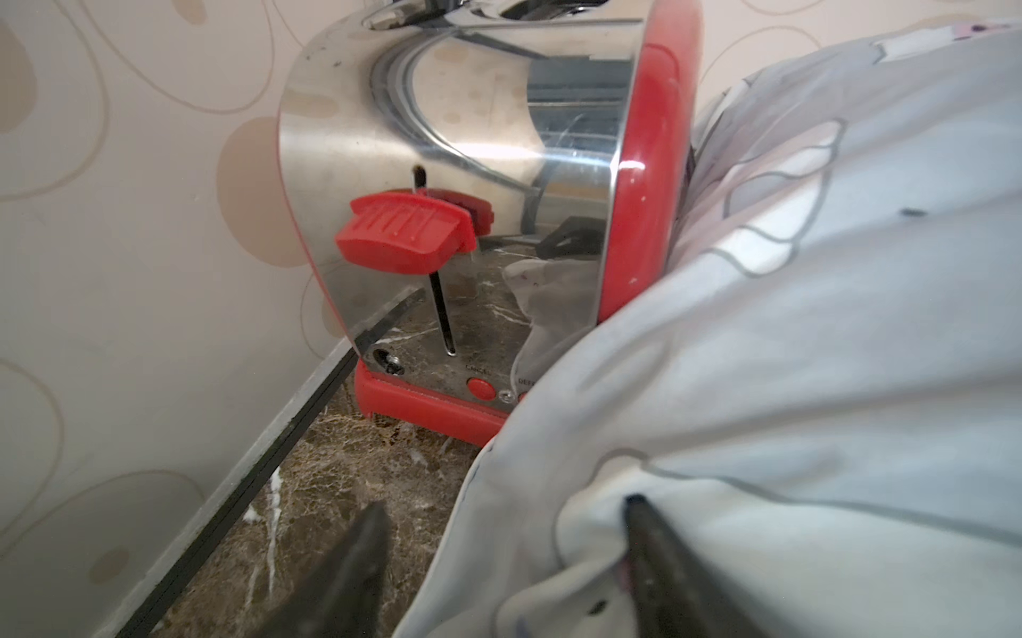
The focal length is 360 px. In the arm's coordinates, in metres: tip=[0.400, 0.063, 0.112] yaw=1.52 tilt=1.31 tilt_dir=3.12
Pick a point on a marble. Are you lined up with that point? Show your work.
Marble: pixel (341, 498)
Spot straight below the gripper: (529, 612)
Error right in the image ≈ -0.110 m
Error up in the image ≈ 0.053 m
Image right, in the arm's axes = (cos(yaw), sin(yaw)) = (cos(1.52), sin(1.52)) = (0.051, 0.999)
Image up, in the arm's axes = (-sin(yaw), cos(yaw)) = (-0.999, 0.051)
Move = error right × image right + error up × image up = -0.110 × (0.051, 0.999) + 0.053 × (-0.999, 0.051) = (-0.059, -0.107) m
Target = tip + move = (0.400, 0.063) + (-0.059, -0.107) = (0.341, -0.044) m
Length of the move = √((-0.059)² + (-0.107)²) = 0.122 m
Lined up (within 0.02 m)? 0.122 ≥ 0.02, so no
